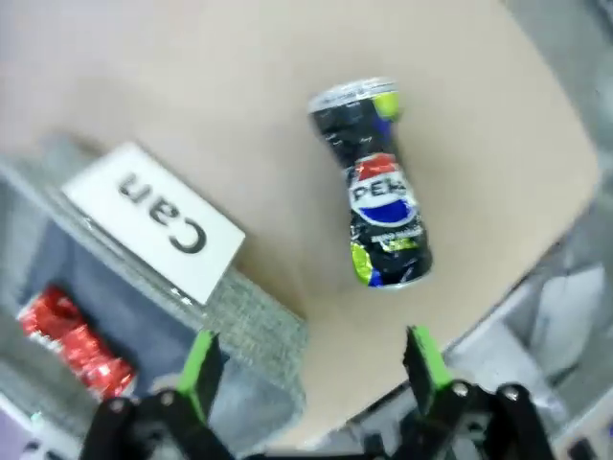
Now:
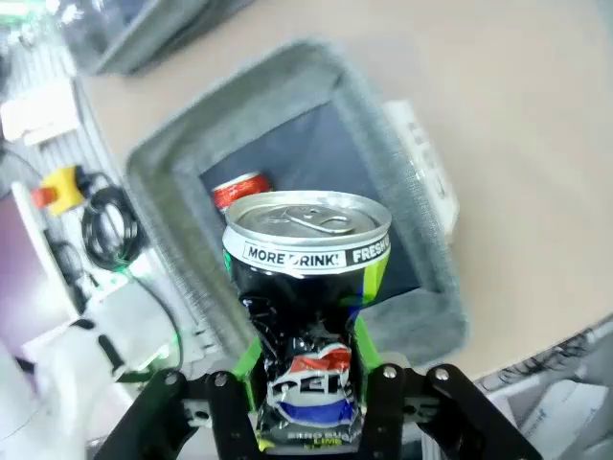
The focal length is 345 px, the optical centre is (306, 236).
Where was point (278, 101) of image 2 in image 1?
[34, 206]
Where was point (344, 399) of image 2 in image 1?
moved
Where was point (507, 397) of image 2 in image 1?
[501, 319]
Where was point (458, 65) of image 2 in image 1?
[179, 62]
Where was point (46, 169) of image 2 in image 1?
out of view
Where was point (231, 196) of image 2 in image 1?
[35, 324]
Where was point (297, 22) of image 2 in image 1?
[21, 113]
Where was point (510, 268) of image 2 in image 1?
hidden
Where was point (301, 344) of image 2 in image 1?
moved
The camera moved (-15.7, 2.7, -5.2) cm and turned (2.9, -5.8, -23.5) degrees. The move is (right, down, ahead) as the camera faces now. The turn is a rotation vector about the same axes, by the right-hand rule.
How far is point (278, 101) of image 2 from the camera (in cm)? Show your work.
Match in image 1: (34, 206)
Lens distortion: too large to triangulate
Depth ≈ 30.7 cm
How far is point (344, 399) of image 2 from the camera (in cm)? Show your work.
Match in image 1: it moved, so can't triangulate
Depth ≈ 11.0 cm
